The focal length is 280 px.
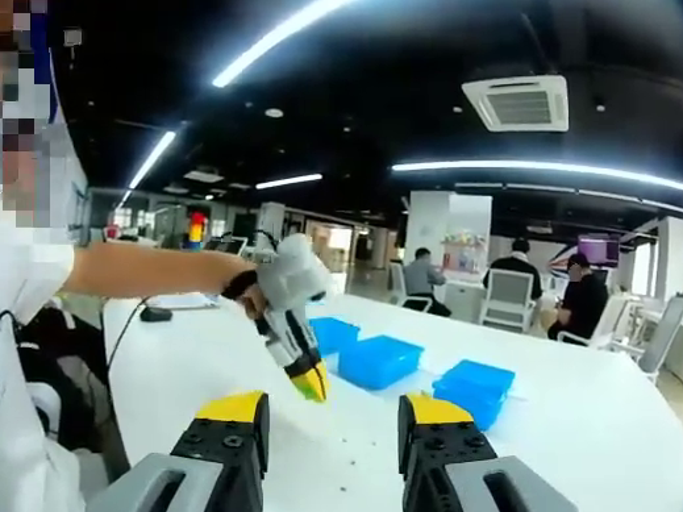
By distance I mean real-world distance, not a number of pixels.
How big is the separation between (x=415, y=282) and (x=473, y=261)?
131.8cm

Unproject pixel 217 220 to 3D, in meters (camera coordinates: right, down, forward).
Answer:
(-2.410, -0.713, 5.039)

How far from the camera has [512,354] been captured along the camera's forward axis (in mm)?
690

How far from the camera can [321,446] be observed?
11.57 inches

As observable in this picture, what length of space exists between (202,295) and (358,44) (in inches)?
88.45

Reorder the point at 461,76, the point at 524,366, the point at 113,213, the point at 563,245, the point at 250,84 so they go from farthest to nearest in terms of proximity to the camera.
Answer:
the point at 113,213
the point at 563,245
the point at 250,84
the point at 461,76
the point at 524,366

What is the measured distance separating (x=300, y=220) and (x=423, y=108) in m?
2.862

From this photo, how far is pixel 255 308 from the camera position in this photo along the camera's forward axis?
320mm

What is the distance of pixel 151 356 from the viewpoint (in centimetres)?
44.0

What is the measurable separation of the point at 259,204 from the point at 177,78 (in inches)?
116.95

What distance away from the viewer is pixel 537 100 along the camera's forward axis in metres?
1.651

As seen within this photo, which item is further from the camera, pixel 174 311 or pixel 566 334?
pixel 566 334

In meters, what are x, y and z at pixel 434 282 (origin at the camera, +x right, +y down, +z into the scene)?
(1.081, 0.298, 3.084)

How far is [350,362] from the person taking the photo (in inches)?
20.14

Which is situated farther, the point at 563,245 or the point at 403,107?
the point at 563,245

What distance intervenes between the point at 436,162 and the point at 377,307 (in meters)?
3.342

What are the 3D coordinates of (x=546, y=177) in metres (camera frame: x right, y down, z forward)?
(3.409, -1.341, 3.560)

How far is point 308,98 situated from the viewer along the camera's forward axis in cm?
280.5

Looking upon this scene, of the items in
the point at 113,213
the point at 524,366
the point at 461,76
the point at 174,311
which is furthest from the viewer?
the point at 113,213

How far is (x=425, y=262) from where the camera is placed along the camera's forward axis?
3.182 metres

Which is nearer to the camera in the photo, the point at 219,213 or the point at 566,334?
the point at 566,334

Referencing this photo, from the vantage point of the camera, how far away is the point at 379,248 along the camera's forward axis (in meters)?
4.654

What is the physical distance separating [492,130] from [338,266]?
123.13 inches
